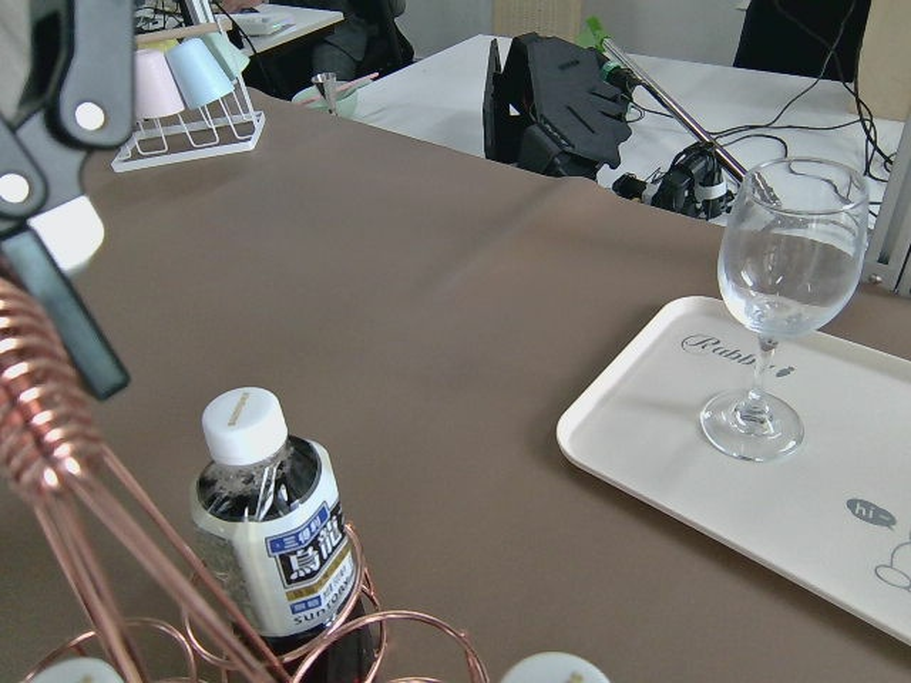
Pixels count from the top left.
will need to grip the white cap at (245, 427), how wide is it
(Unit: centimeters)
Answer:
The real width of the white cap at (245, 427) is roughly 3.1cm.
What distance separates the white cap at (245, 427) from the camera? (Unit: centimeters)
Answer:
Along the camera's viewing axis, the white cap at (245, 427) is 25.8cm out.
